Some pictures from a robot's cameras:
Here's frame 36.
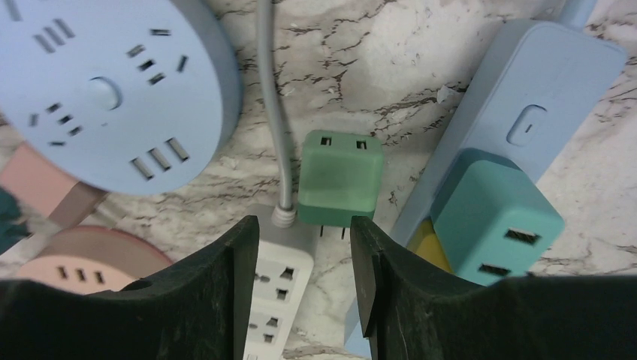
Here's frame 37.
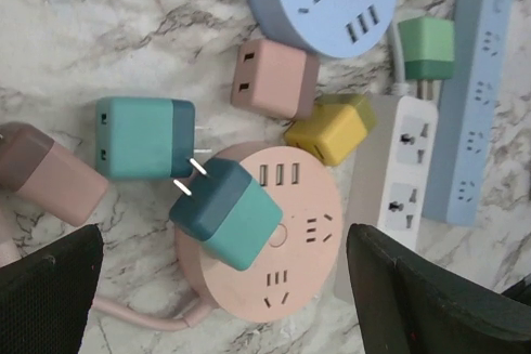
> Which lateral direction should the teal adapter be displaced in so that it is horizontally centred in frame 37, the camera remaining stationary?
right
